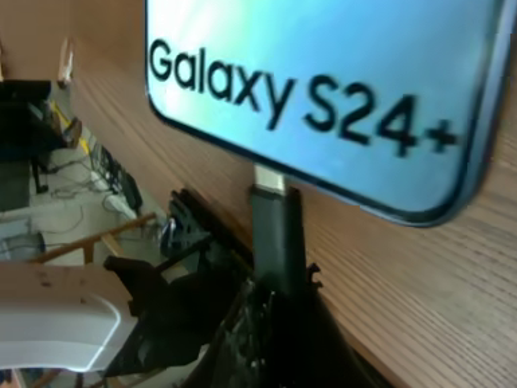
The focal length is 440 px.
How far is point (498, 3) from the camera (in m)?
0.052
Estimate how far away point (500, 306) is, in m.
0.288
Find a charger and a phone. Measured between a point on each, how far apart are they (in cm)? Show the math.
Charger: pixel (273, 220), depth ≈ 8.6 cm
Phone: pixel (322, 26), depth ≈ 6.6 cm
Offset in the image plane ≈ 3.4 cm
Depth offset = 8.6 - 6.6 = 2.0 cm
Total distance = √(offset in the image plane² + depth offset²) = √(3.4² + 2.0²) = 3.9 cm
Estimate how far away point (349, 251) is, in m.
0.373
